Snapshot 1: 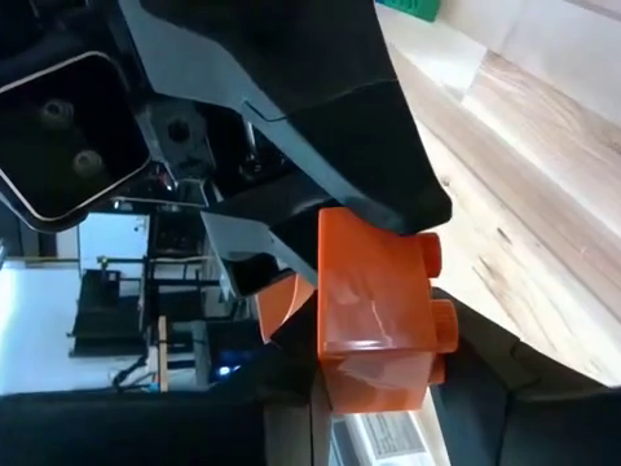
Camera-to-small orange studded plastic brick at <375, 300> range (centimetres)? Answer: 7.7 cm.
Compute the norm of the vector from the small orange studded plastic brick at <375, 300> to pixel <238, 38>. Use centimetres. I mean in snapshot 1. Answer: 6.0 cm.
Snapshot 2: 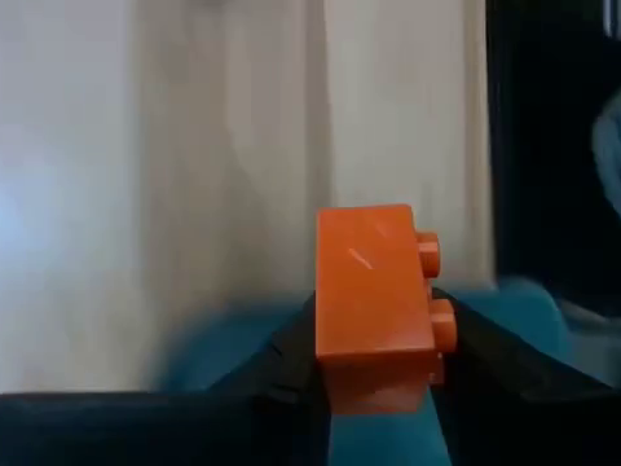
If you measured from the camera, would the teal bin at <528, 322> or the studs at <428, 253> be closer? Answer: The studs.
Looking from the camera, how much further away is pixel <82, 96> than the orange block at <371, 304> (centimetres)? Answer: 12.2 cm.
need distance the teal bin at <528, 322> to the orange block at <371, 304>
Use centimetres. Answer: 17.5 cm.
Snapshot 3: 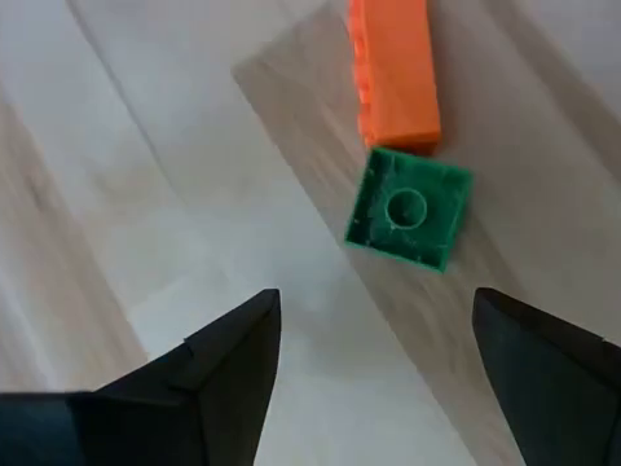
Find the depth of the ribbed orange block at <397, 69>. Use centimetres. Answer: 12.2 cm.
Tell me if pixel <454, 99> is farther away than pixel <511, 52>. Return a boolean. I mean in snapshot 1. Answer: True
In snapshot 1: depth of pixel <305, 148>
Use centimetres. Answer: 8.3 cm.
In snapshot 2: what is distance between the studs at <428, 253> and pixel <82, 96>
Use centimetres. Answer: 18.4 cm.
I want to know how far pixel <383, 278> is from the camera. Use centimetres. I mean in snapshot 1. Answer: 7.9 cm.
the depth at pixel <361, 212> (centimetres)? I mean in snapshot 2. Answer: 8.9 cm.
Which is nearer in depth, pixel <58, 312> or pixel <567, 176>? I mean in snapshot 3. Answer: Pixel <567, 176>.
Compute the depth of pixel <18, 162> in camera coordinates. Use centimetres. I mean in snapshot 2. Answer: 19.0 cm.
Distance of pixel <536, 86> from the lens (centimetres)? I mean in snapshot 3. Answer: 14.1 cm.
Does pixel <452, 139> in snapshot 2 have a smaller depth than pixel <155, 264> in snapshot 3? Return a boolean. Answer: False
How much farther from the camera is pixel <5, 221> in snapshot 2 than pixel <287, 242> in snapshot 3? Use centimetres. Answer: 3.1 cm.
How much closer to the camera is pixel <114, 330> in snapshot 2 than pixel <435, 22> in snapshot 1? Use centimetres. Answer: 17.5 cm.
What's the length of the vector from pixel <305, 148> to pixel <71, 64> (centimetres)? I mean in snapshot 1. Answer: 8.5 cm.
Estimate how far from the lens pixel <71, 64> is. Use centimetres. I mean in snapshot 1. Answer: 12.4 cm.
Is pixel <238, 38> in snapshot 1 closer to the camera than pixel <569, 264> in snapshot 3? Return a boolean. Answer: True
